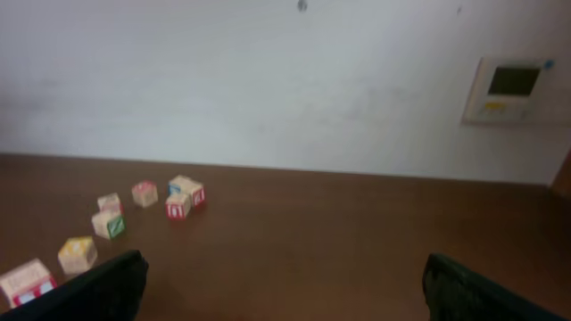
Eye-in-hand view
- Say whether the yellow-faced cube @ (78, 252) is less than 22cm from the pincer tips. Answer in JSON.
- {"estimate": false}
